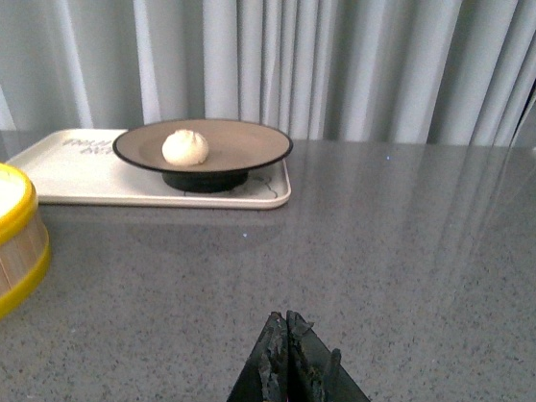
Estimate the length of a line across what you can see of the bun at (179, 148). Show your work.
Actual size ≈ 6.0 cm
Opposite edges: (161, 148), (208, 148)
Size in pixels = 208 - 161 = 47 px
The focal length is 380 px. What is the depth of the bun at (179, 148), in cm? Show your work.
Depth = focal length * actual size / size in pixels = 380 * 6.0 / 47 = 48.5 cm
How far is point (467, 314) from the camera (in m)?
0.290
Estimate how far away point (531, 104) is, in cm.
64.4
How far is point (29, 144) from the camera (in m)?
0.655
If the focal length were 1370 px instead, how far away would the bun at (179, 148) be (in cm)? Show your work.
Depth = focal length * actual size / size in pixels = 1370 * 6.0 / 47 = 174.9 cm
